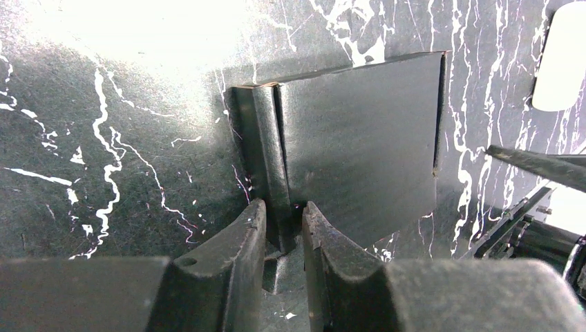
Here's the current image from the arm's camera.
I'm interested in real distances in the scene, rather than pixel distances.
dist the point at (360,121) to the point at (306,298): 0.100 m.
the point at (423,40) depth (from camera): 0.203 m.
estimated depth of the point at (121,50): 0.110 m.
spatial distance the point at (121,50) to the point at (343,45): 0.112 m.
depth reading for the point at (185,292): 0.035 m.
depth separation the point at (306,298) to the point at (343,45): 0.090 m.
